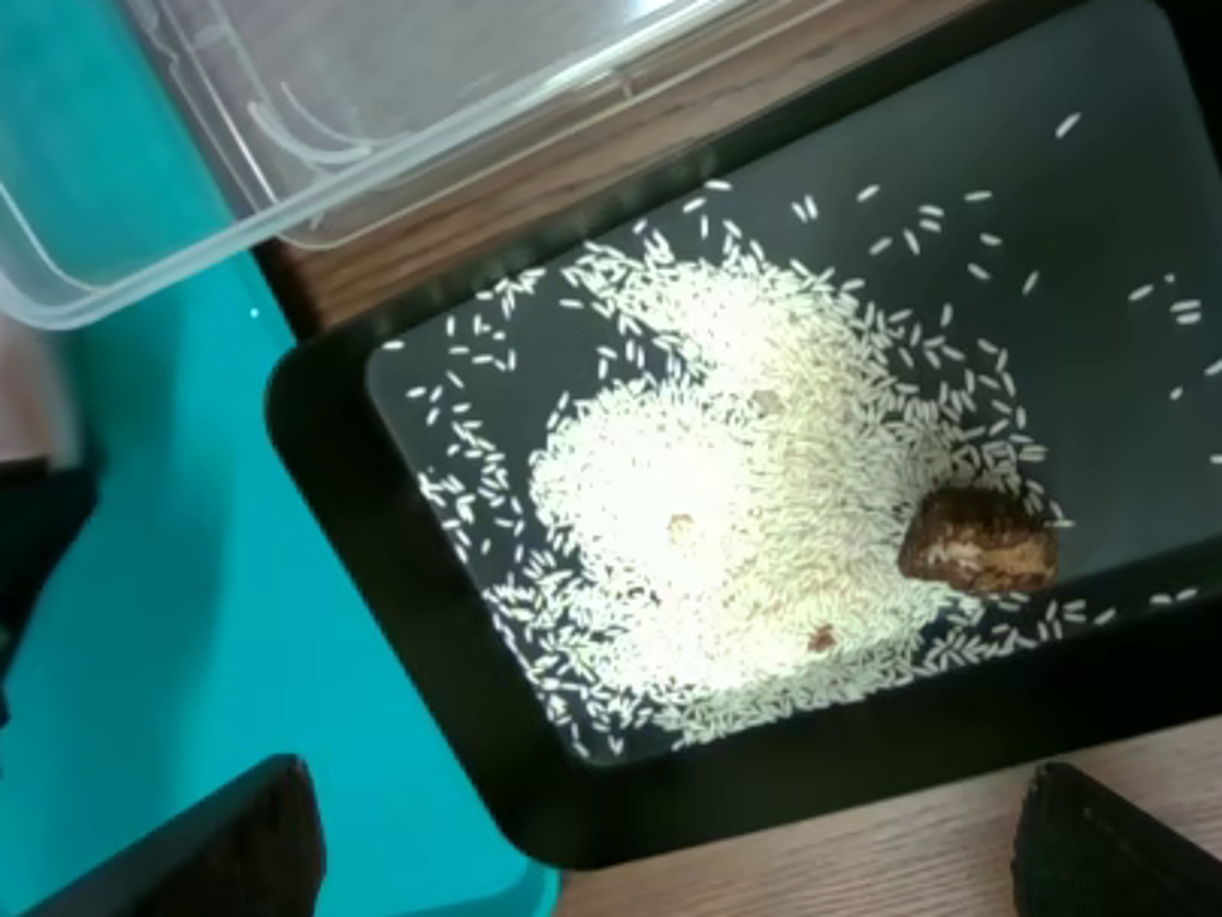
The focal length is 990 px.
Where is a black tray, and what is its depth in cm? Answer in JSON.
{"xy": [1178, 186], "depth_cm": 24.7}
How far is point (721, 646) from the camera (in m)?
0.317
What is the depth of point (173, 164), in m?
0.305
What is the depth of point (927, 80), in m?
0.251
